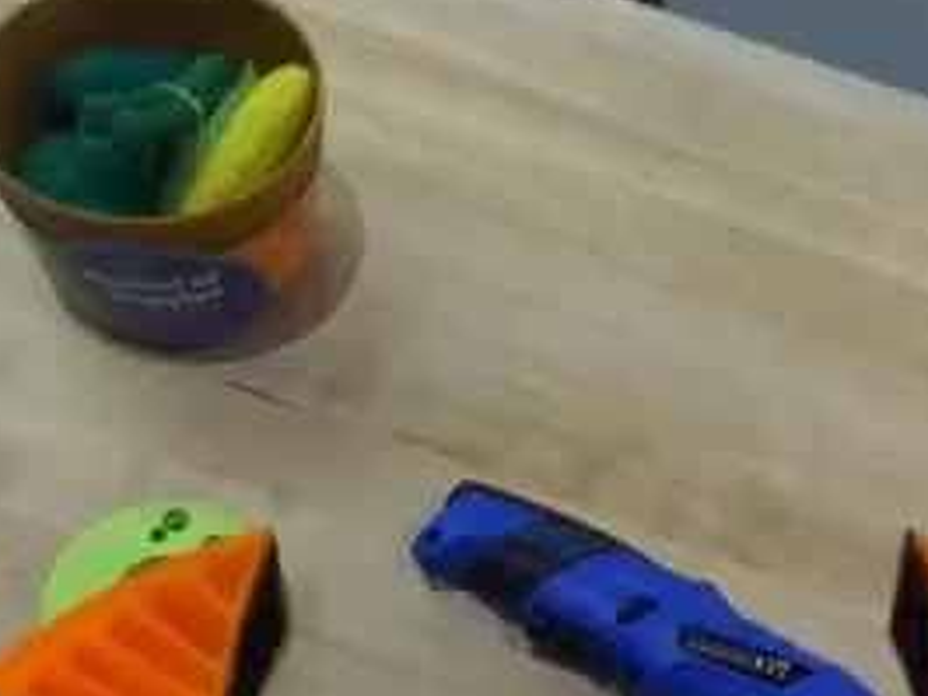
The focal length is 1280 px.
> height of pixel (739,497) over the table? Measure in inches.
0.0 inches
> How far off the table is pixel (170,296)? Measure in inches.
1.9 inches
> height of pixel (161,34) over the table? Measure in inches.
2.8 inches
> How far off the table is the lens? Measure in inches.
19.0 inches
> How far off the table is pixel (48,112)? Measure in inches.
2.4 inches
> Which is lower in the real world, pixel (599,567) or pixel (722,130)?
Pixel (722,130)
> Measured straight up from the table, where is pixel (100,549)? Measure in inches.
0.7 inches
